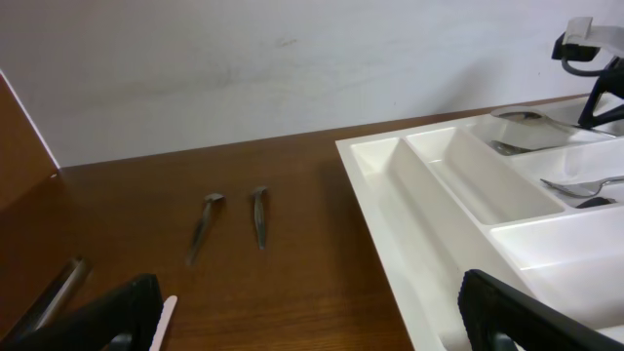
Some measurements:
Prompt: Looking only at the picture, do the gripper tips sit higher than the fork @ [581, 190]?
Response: No

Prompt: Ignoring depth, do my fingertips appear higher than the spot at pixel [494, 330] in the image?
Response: Yes

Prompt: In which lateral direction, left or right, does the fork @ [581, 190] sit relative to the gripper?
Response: Right

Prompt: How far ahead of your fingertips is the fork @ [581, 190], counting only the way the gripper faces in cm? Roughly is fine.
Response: 24 centimeters

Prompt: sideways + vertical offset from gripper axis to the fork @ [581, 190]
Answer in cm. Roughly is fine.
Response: Right by 31 centimeters; down by 10 centimeters

